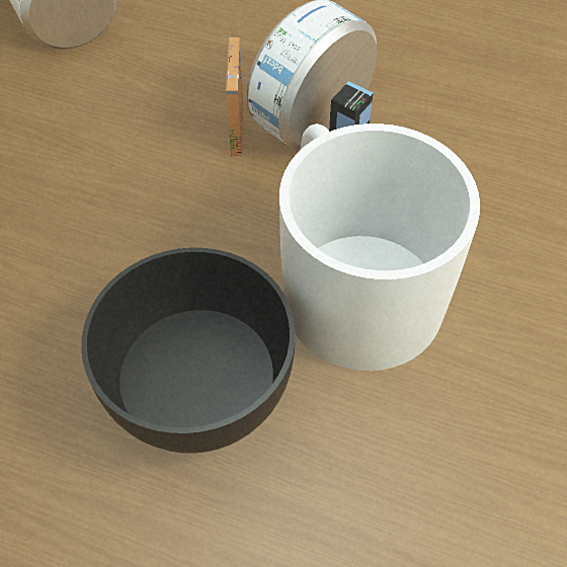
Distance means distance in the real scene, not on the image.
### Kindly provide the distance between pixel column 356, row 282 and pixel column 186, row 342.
approx. 11.4 centimetres

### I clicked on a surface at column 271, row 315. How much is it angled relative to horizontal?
approx. 79 degrees

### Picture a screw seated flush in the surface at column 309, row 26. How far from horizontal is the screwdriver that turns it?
approx. 81 degrees

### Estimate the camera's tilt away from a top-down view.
approx. 34 degrees

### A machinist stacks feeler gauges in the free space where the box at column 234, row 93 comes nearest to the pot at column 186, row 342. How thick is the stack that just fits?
approx. 10.8 centimetres

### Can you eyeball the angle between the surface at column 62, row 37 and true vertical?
approx. 0 degrees

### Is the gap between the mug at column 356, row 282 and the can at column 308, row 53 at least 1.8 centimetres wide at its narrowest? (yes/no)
yes

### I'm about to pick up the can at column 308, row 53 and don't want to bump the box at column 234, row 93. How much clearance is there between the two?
approx. 0.5 centimetres

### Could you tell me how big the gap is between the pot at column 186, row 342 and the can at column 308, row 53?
approx. 10.1 centimetres

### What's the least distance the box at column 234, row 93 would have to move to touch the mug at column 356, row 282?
approx. 5.3 centimetres

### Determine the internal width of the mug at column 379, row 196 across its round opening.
approx. 8.5 centimetres

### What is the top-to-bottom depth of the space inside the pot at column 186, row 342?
approx. 4.2 centimetres

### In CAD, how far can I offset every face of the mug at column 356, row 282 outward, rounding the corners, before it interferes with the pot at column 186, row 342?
approx. 0.7 centimetres

